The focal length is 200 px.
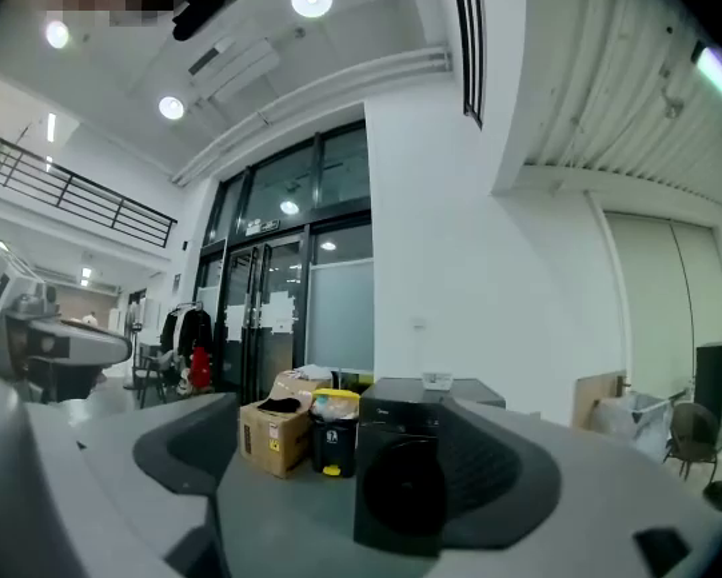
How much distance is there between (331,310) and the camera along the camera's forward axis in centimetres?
228.0

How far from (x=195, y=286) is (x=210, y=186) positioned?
2.317 metres

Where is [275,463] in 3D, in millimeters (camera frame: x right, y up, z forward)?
(-591, -1272, 1076)

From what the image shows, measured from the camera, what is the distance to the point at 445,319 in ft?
5.194

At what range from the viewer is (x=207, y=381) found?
7.174 feet

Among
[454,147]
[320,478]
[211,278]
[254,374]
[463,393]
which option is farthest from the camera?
[211,278]

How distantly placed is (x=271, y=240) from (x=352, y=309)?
161.7 cm

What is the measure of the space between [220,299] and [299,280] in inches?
61.44

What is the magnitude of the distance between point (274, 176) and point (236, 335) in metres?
2.907

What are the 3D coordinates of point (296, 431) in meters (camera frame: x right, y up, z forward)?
(-0.469, -1.093, 1.272)

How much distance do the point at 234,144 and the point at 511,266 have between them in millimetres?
5010

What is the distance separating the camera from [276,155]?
11.101 feet

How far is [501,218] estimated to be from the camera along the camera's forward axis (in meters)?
1.609

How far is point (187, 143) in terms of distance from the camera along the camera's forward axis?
9.563 feet

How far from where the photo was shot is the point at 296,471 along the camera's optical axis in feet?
3.781

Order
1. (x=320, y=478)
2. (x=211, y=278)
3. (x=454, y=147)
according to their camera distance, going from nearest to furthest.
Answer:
(x=320, y=478)
(x=454, y=147)
(x=211, y=278)

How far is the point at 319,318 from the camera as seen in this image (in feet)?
7.556

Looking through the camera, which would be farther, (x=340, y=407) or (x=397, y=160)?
(x=397, y=160)

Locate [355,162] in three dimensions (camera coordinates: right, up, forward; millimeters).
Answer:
(-47, 1913, 2778)

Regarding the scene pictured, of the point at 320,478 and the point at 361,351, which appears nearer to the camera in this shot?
the point at 320,478

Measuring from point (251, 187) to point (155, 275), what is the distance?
333.8 cm

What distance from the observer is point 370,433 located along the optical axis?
73.1 cm
